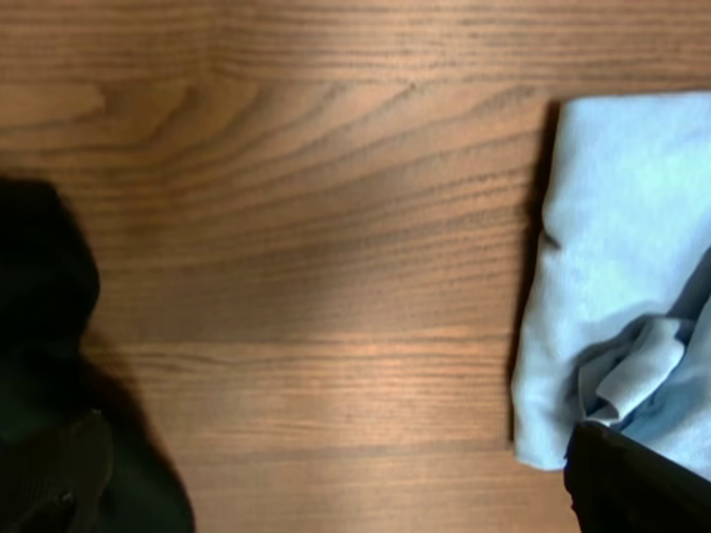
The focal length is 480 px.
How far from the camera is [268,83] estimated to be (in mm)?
205

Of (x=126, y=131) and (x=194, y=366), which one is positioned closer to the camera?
(x=126, y=131)

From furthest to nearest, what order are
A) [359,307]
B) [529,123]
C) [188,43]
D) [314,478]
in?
[314,478], [359,307], [529,123], [188,43]

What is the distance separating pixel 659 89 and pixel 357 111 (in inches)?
5.47

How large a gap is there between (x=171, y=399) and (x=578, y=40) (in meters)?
0.261

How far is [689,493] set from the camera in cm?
6.6

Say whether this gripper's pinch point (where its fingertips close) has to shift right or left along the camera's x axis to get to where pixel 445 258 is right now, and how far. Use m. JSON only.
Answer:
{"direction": "right", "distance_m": 0.048}

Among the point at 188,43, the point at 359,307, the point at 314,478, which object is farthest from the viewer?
the point at 314,478

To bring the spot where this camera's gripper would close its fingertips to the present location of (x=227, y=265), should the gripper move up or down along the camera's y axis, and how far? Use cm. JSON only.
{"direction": "up", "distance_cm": 3.4}

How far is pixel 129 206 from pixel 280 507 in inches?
7.59

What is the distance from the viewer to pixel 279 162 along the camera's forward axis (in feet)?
0.709

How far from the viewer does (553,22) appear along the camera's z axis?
208 mm

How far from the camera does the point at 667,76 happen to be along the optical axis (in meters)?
0.220

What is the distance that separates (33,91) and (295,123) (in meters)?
0.110

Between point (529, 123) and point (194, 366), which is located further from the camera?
point (194, 366)

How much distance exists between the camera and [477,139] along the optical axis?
221 mm

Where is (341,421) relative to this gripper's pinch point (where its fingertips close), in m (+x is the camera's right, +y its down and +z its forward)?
(-0.004, 0.052, 0.171)

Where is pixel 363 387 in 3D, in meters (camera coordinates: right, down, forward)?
(0.004, 0.065, 0.260)

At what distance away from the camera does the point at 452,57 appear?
0.208 meters

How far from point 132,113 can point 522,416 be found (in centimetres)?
24.8

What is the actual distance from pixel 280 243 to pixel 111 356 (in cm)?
10.5

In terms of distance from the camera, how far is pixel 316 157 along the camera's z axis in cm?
21.7

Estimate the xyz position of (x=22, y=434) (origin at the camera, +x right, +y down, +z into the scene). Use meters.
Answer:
(-0.155, 0.078, 0.217)

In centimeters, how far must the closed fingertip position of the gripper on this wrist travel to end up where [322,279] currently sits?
14.5

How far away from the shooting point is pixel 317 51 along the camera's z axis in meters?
0.202

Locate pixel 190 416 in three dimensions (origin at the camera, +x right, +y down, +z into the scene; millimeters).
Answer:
(-89, 81, 257)

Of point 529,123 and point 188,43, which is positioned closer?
point 188,43
